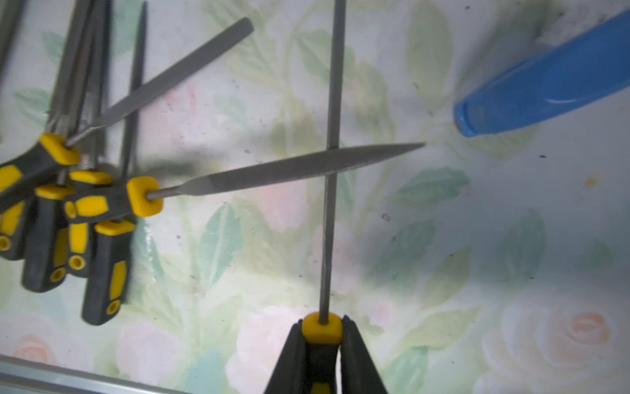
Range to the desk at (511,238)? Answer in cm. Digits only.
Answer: 14.2
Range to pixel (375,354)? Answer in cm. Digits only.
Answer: 15.6
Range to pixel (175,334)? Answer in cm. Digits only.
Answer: 15.4
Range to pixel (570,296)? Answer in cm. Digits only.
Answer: 14.8
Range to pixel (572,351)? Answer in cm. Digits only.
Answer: 15.5
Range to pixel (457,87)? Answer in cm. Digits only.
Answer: 12.7
